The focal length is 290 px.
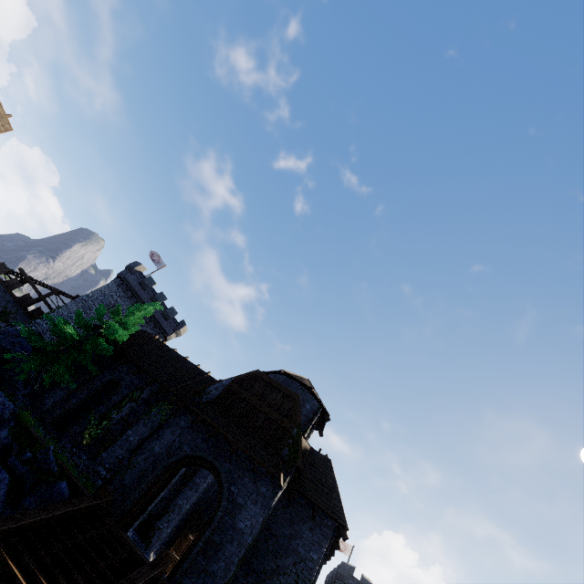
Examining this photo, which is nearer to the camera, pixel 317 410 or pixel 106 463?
pixel 106 463

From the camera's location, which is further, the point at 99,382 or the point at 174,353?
the point at 174,353

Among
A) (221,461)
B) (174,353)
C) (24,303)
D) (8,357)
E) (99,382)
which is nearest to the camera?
(221,461)

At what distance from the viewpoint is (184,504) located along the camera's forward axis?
18875 mm

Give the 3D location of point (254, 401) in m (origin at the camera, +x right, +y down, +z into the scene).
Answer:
(-2.07, 6.00, 15.95)

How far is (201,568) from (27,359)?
1402 centimetres

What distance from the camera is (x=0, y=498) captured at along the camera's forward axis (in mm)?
7918

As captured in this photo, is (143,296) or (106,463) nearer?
(106,463)

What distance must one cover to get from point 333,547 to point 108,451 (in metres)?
13.3

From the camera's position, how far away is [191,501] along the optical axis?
63.2 feet

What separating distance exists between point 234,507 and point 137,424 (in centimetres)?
837

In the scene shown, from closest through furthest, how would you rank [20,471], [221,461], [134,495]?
[20,471] → [134,495] → [221,461]

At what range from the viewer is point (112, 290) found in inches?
1474

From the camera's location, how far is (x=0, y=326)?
31.2m

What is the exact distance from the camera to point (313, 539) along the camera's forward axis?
1406 centimetres

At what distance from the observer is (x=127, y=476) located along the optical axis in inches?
499

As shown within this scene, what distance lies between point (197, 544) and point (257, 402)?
623 cm

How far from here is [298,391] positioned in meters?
20.5

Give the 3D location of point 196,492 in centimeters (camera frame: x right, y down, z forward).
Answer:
(-635, 1333, 1944)

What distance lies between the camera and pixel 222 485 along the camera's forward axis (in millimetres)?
12766

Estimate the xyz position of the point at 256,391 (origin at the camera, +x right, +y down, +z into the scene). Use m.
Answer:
(-1.99, 5.66, 16.53)

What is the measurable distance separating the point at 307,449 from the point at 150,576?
11501 mm

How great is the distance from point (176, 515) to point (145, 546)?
6.62 feet
